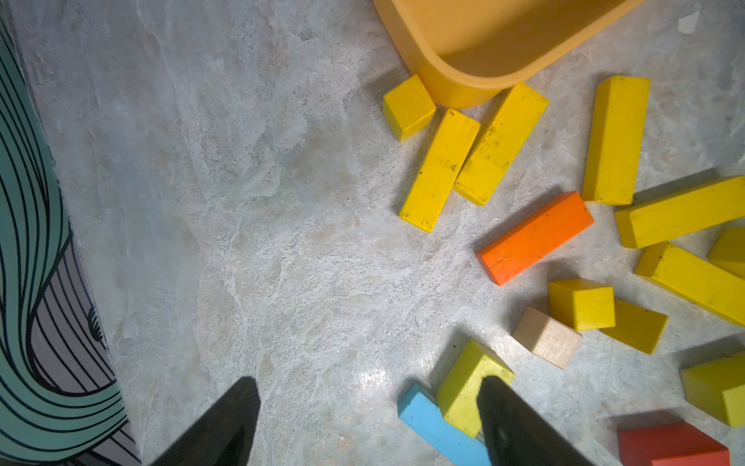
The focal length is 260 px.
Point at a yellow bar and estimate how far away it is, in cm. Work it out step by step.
Pixel: (498, 146)
Endpoints: (482, 133), (516, 154)
Apparent span = sqrt((516 - 482)^2 + (154 - 133)^2) = 40 px
Physical span: about 3.1 cm
Distance = focal length * physical span / apparent span = 260 * 3.1 / 40 = 20.1 cm
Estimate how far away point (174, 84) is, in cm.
22.3
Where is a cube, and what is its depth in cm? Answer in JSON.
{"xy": [541, 334], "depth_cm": 19.6}
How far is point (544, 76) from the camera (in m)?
0.216
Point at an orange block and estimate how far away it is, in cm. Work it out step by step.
Pixel: (562, 219)
Endpoints: (486, 271), (584, 204)
Apparent span = sqrt((584 - 486)^2 + (271 - 204)^2) = 119 px
Physical span: about 9.1 cm
Distance = focal length * physical span / apparent span = 260 * 9.1 / 119 = 19.9 cm
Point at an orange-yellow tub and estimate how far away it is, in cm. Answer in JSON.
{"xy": [474, 46], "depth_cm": 21.5}
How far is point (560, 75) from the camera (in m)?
0.215
